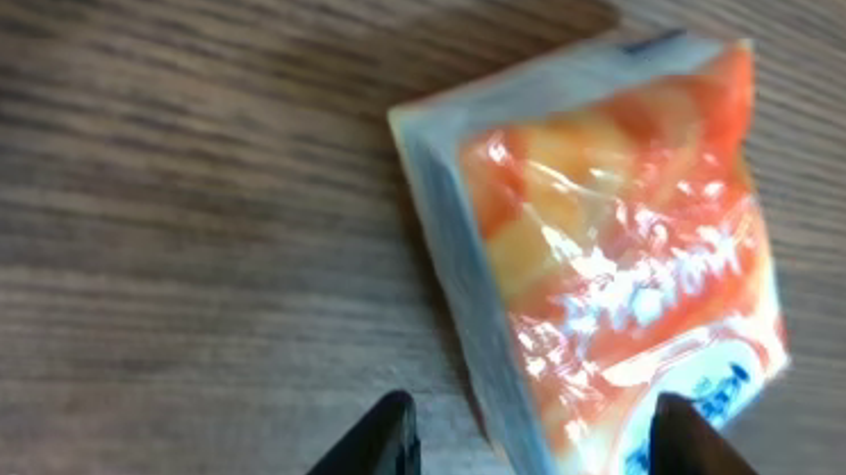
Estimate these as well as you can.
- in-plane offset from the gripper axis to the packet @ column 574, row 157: 0.6 cm right / 2.7 cm up.
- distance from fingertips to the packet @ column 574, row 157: 3.6 cm.
